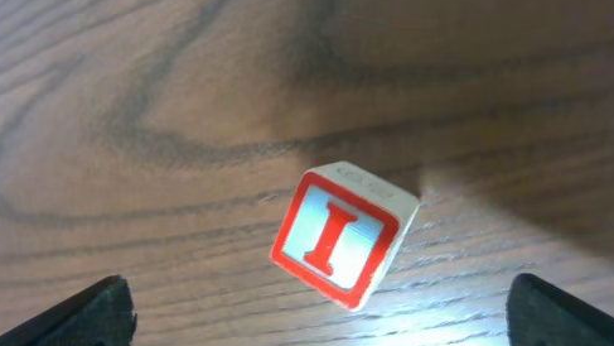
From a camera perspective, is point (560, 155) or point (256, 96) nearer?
point (560, 155)

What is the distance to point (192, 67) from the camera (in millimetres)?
160

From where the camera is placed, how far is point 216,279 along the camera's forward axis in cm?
16.6

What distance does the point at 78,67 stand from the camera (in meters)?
0.186

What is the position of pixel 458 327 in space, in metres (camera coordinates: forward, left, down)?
(0.130, -0.048, 0.049)

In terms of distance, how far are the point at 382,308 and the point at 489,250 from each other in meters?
0.040

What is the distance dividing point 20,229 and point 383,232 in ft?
0.659

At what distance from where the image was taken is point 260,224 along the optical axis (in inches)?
6.10

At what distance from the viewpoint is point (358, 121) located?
0.446ft

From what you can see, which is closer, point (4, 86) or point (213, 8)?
point (213, 8)

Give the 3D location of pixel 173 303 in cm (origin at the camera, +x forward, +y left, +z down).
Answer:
(17.7, 5.7, 5.5)

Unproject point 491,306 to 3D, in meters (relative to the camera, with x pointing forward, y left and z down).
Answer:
(0.125, -0.056, 0.041)

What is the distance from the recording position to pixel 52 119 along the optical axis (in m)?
0.196

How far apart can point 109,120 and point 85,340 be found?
0.403 ft

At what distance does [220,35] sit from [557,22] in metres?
0.112

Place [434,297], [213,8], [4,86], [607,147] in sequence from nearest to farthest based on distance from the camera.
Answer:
[607,147]
[434,297]
[213,8]
[4,86]

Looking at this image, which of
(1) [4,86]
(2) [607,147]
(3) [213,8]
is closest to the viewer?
(2) [607,147]

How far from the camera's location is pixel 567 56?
0.109 m

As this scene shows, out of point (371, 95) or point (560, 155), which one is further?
point (371, 95)

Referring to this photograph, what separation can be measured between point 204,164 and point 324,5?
0.075 m

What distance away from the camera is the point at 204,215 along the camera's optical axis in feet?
0.542

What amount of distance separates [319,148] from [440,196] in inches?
1.70

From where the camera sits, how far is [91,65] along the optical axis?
0.182 metres
